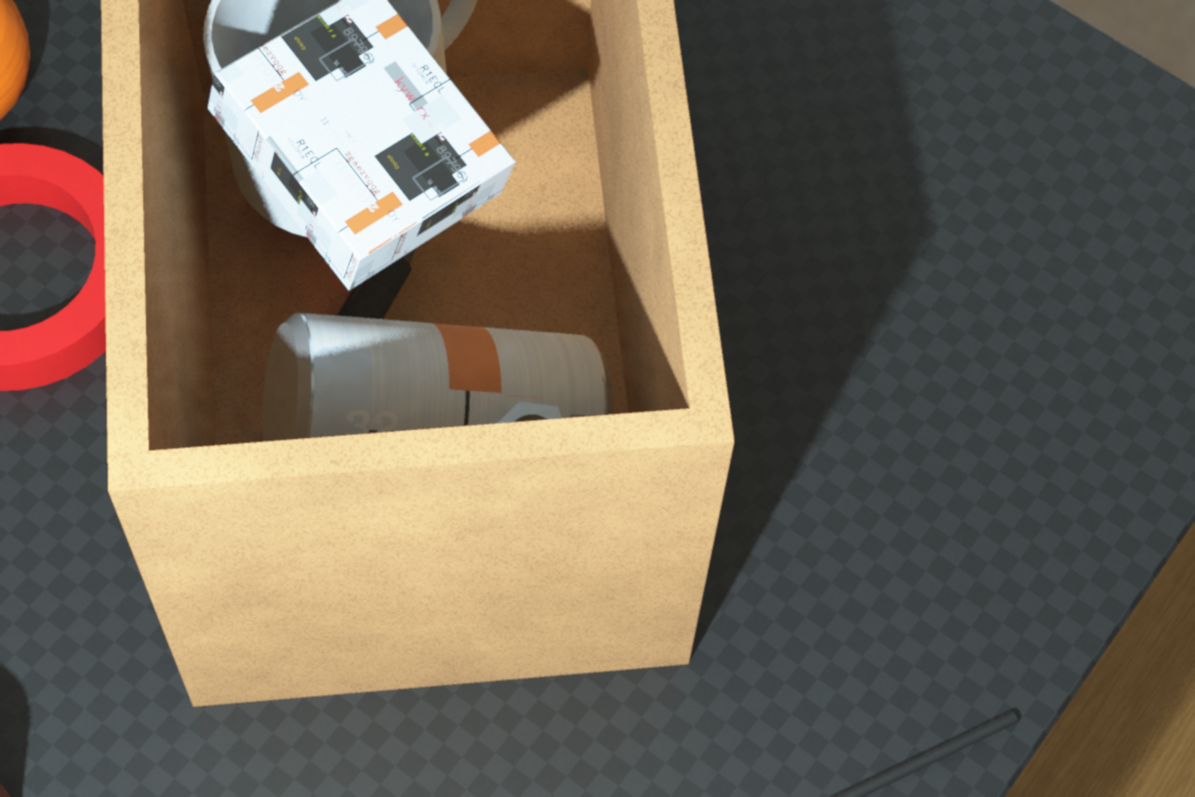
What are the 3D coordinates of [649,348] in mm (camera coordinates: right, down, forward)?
(19, -19, 890)

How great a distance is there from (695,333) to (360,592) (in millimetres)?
165

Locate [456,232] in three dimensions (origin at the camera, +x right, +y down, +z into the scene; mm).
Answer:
(-62, -73, 1041)

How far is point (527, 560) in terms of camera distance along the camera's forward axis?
0.840 meters

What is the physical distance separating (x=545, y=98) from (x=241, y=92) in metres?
0.250

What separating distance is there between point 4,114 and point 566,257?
25.3cm

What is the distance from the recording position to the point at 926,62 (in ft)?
3.581

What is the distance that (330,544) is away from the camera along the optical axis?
0.808 m

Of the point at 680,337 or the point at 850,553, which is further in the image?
the point at 850,553

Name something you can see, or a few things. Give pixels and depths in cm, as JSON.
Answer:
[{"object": "box", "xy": [359, 135], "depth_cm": 85.2}]

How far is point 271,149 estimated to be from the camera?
33.29 inches

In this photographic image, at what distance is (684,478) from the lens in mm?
787

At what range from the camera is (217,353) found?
39.86 inches

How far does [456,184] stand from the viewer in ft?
2.804

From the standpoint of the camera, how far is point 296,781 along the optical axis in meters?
0.936

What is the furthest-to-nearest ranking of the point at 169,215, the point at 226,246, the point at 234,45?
the point at 226,246 → the point at 234,45 → the point at 169,215

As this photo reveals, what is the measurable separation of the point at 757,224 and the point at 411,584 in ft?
0.930

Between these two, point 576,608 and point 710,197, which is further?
point 710,197
